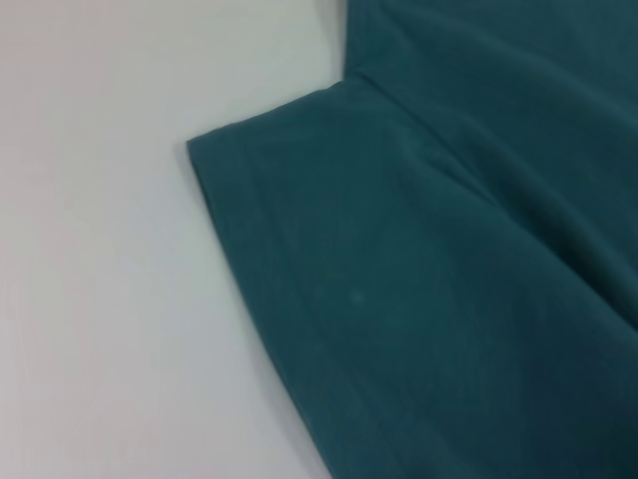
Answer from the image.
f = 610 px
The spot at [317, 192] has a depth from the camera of 239mm.
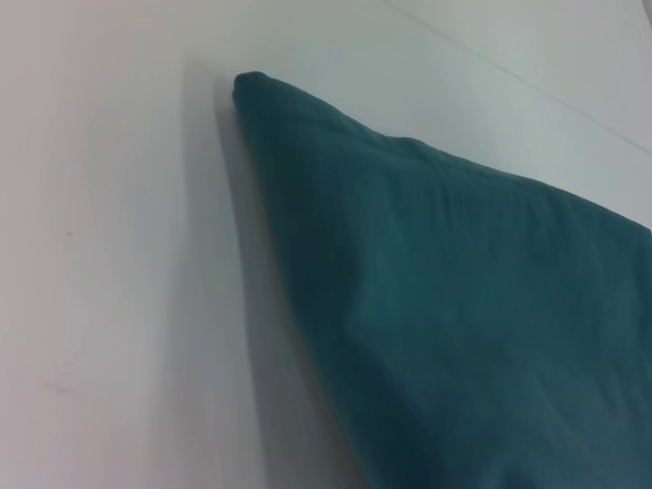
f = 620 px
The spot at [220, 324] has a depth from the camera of 217mm.
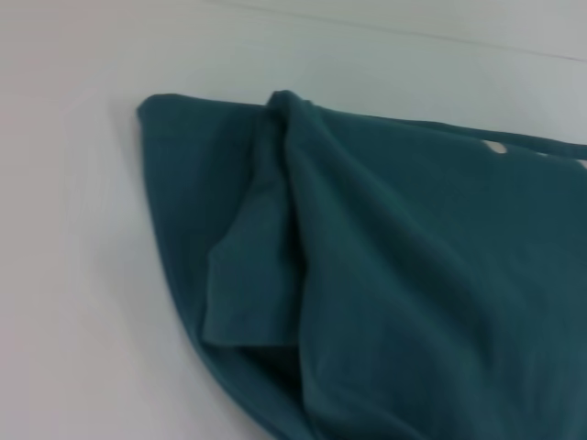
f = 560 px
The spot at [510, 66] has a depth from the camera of 416mm.
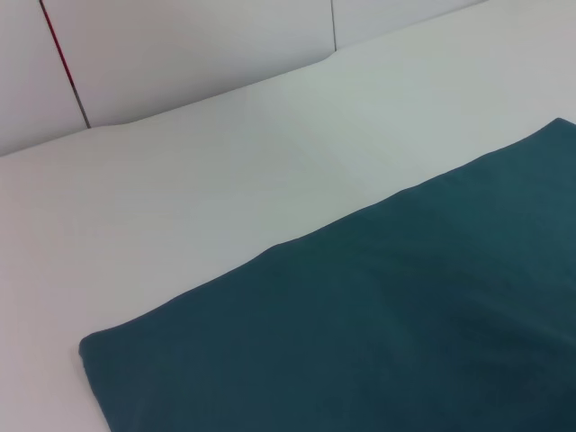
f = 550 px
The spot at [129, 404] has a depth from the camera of 366mm.
